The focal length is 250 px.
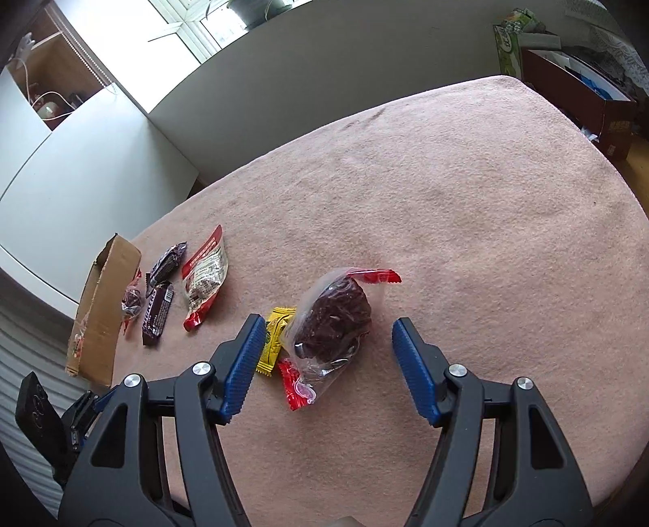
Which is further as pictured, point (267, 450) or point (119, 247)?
point (119, 247)

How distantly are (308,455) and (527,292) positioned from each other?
150 millimetres

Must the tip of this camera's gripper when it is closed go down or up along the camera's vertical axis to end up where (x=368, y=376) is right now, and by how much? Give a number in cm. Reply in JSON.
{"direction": "down", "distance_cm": 2.7}

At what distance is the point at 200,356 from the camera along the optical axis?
0.586ft

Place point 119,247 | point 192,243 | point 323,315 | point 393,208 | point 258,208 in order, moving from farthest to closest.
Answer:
point 119,247 → point 192,243 → point 258,208 → point 393,208 → point 323,315

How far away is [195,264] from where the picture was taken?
250 millimetres

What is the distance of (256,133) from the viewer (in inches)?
28.02

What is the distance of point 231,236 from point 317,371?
0.183 metres

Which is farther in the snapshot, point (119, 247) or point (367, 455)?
point (119, 247)

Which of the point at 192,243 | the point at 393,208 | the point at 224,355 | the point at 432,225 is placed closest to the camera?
the point at 224,355

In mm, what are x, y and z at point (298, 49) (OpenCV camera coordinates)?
(-73, -548, 491)

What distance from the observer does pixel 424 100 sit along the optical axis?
0.227 metres

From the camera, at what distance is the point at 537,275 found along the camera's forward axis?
0.330ft

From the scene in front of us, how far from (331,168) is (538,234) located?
0.185 m

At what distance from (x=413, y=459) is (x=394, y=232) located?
13.8 cm

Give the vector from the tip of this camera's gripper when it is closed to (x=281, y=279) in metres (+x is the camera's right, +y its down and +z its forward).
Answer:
(-0.034, -0.018, 0.055)

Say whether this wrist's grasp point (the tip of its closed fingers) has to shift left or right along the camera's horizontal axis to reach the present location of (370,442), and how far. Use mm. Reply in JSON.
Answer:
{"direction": "right", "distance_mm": 21}

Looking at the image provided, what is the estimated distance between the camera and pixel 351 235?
177 mm

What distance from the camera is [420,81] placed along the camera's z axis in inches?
21.99

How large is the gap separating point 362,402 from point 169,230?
0.371 m

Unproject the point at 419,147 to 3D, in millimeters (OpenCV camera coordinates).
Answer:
(82, -95, 193)

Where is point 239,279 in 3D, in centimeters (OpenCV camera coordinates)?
(-7.5, 2.1, 20.6)

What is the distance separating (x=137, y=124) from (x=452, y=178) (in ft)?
2.911

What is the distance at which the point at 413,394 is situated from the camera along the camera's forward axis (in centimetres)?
8.1

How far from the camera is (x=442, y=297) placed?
123 millimetres

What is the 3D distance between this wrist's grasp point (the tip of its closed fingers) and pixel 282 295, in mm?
57

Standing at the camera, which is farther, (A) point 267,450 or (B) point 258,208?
(B) point 258,208
